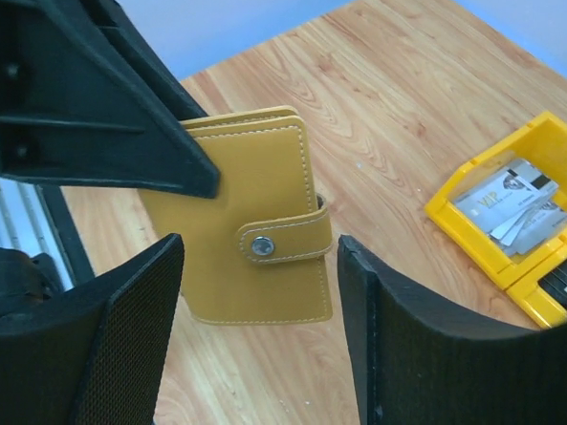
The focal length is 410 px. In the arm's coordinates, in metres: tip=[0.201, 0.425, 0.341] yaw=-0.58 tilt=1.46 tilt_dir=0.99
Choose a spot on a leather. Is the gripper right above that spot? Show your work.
Leather: at (245, 288)
Spot straight below the gripper: (268, 295)
Error right in the image ≈ -0.011 m
Error up in the image ≈ 0.002 m
Image right, in the arm's axes = (cos(yaw), sin(yaw)) = (cos(-0.58), sin(-0.58)) = (0.836, -0.548)
Image up, in the arm's axes = (-sin(yaw), cos(yaw)) = (0.548, 0.836)
Move = error right * image right + error up * image up = -0.011 * (0.836, -0.548) + 0.002 * (0.548, 0.836) = (-0.008, 0.008) m
Target = tip + move = (0.201, 0.425) + (-0.008, 0.008) = (0.193, 0.433) m
Length of the move = sqrt((-0.008)^2 + 0.008^2) = 0.011 m
Lined up (within 0.02 m)? 0.011 < 0.02, so yes
